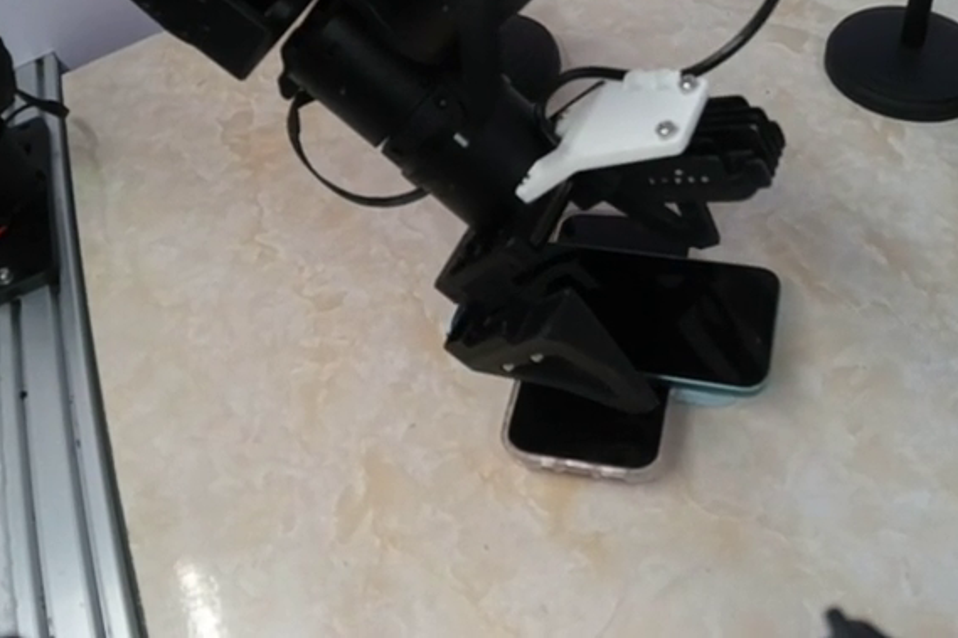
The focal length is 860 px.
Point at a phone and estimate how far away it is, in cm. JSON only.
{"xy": [558, 431], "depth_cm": 37.9}
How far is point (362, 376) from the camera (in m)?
0.447
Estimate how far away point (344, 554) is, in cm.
38.0
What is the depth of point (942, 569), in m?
0.316
